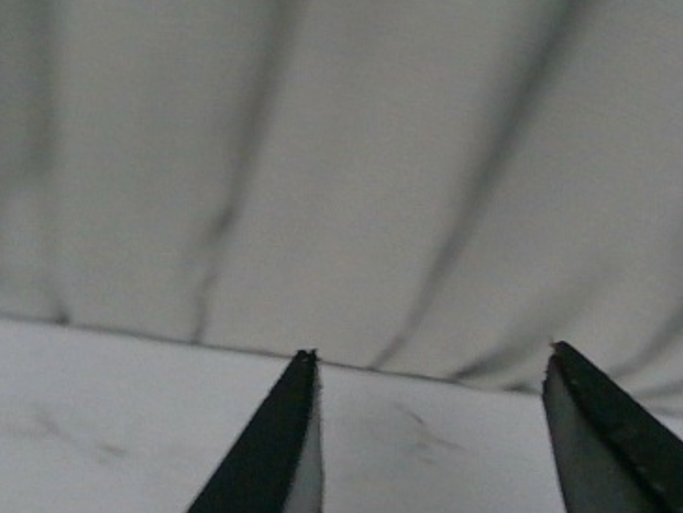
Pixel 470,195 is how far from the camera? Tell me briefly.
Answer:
0.283 m from the camera.
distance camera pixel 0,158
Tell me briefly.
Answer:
It's roughly 0.279 m from the lens.
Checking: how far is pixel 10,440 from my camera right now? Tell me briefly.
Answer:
Roughly 0.363 m from the viewpoint.
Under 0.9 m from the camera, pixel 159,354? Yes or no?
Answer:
Yes.
